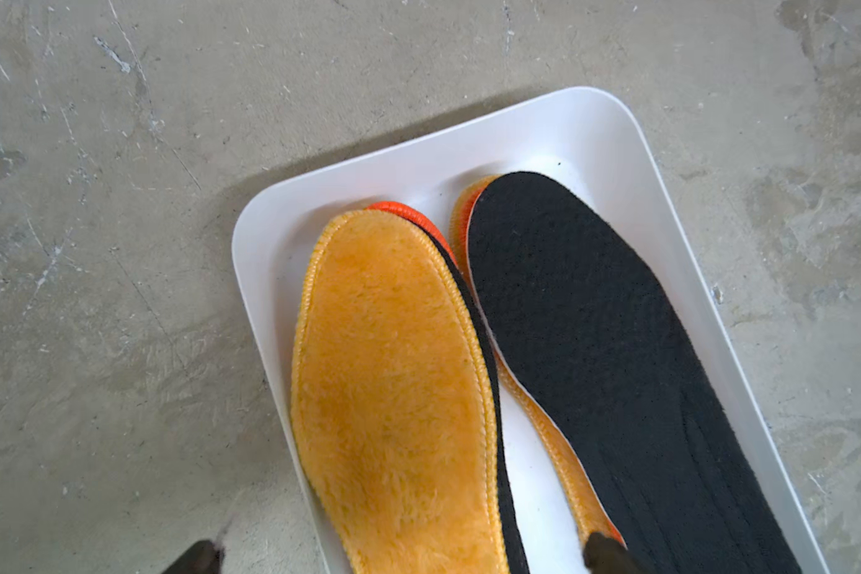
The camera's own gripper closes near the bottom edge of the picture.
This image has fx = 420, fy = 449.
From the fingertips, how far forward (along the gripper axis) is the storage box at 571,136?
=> 0.175m
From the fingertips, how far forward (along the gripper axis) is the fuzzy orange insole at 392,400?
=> 0.075m
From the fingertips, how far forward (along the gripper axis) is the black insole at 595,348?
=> 0.100m
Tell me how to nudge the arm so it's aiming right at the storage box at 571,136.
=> 0.083m right; 0.074m up
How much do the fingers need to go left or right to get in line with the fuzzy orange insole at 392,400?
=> 0.008m left
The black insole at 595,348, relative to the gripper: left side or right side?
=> right
